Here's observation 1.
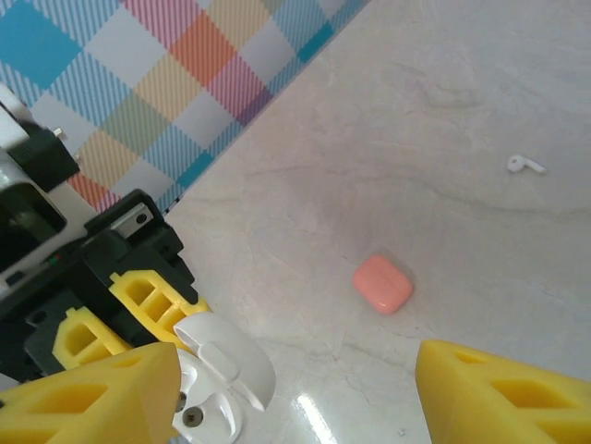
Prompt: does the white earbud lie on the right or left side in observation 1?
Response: right

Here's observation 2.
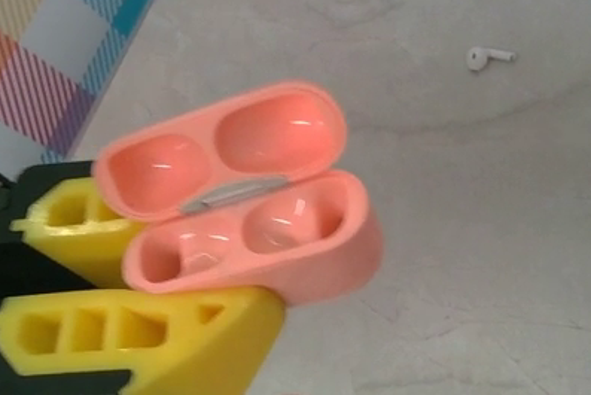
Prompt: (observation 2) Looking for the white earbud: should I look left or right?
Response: right

